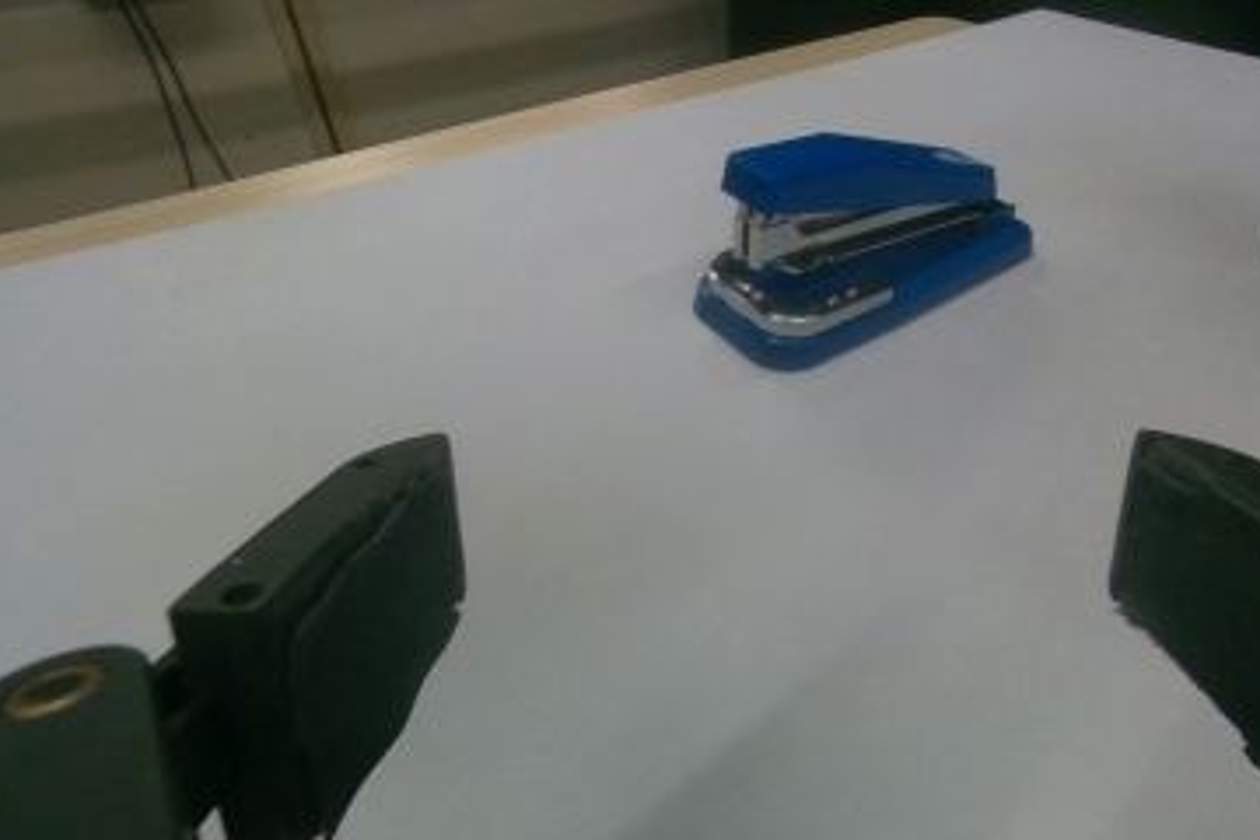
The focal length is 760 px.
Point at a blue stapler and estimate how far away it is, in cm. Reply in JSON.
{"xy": [873, 225], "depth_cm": 26.4}
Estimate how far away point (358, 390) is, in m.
0.24
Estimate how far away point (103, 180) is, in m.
1.12
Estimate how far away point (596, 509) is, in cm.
20.2
